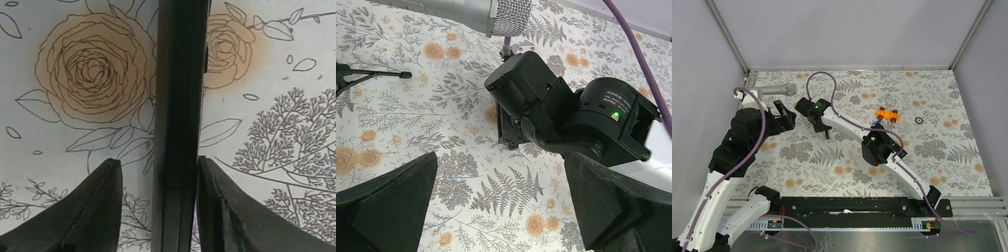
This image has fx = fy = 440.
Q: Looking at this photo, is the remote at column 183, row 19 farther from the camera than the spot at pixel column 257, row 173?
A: Nope.
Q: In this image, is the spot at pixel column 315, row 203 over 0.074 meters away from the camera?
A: Yep.
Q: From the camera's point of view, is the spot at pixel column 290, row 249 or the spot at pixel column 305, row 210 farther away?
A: The spot at pixel column 305, row 210.
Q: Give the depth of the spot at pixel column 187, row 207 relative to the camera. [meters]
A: 0.137 meters.
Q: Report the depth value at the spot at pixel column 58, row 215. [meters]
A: 0.095 meters.
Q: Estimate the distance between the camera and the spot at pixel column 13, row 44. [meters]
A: 0.139 meters.
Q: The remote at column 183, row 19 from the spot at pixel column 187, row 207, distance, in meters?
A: 0.058 meters.
